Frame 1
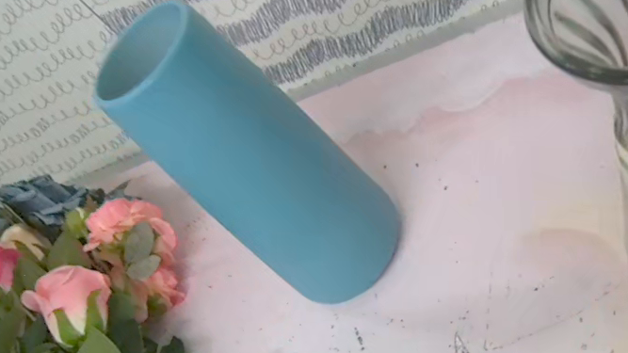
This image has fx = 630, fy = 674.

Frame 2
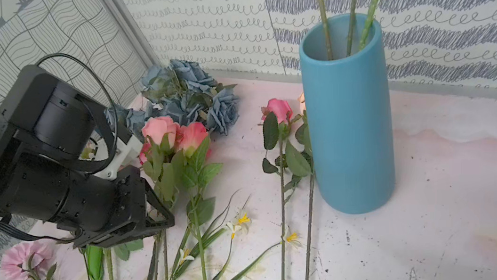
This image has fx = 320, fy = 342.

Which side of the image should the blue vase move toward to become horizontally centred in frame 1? right
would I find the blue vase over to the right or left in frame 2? right
